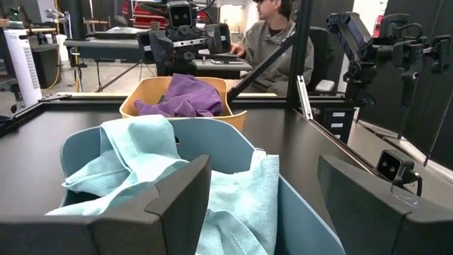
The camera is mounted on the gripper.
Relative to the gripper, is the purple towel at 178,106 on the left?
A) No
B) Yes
B
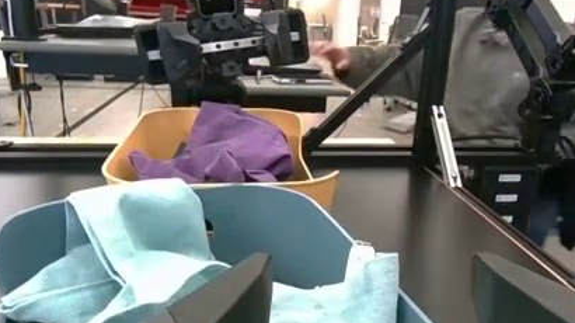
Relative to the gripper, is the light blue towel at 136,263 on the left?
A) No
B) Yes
B
